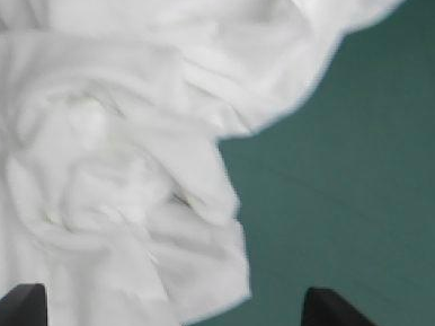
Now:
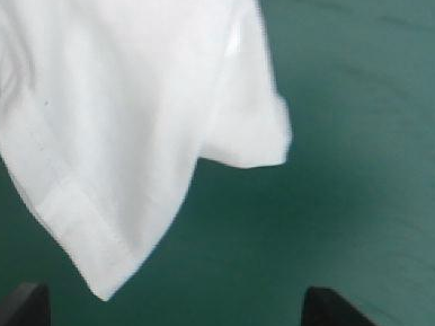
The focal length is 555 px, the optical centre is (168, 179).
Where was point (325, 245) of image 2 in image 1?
out of view
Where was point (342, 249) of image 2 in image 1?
out of view
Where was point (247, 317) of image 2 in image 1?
out of view
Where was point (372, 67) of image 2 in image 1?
out of view
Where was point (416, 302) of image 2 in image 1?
out of view
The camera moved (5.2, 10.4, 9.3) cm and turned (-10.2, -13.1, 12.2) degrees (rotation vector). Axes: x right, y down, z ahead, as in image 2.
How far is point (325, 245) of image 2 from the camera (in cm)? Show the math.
In image 1: out of view, so can't triangulate
Depth ≈ 20.5 cm
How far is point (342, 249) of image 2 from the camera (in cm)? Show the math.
In image 1: out of view, so can't triangulate
Depth ≈ 20.2 cm
